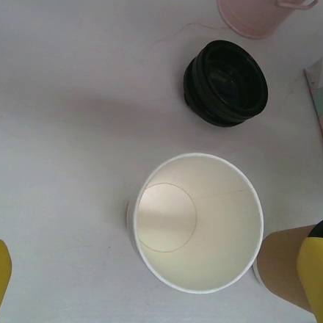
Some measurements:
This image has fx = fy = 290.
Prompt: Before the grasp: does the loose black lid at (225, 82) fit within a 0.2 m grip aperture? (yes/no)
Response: yes

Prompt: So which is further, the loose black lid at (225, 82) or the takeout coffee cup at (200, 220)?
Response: The loose black lid is further.

